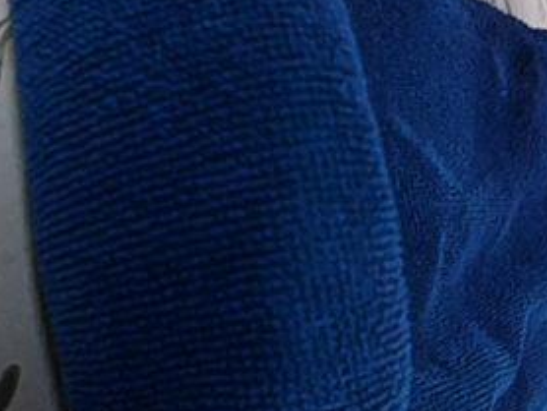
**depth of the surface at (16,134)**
It's about 8.5 cm away.

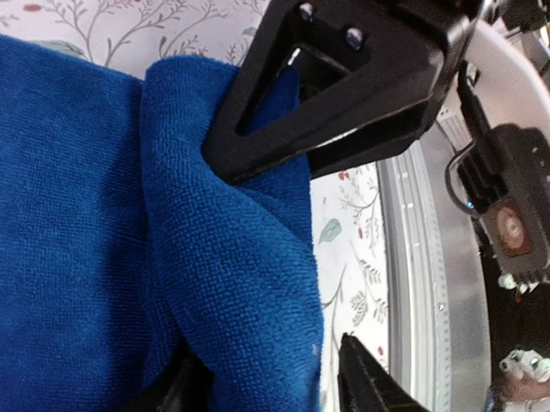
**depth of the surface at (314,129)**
It's about 8.4 cm away.

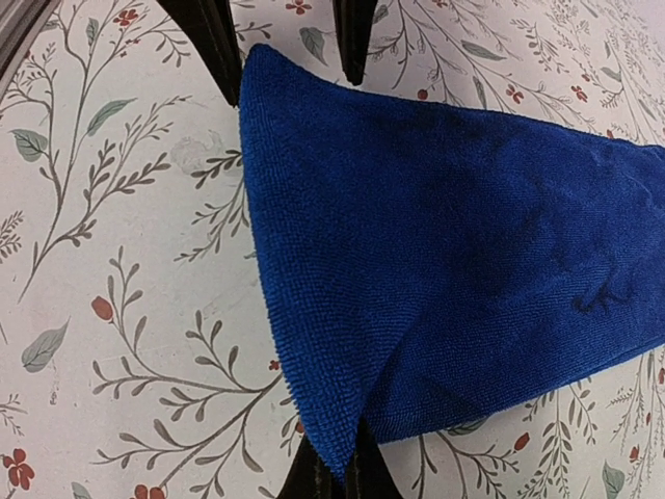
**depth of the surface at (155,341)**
It's about 11.5 cm away.

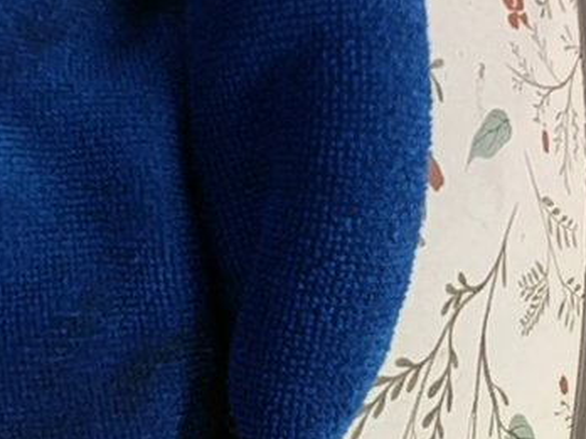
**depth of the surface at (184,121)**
It's about 8.7 cm away.

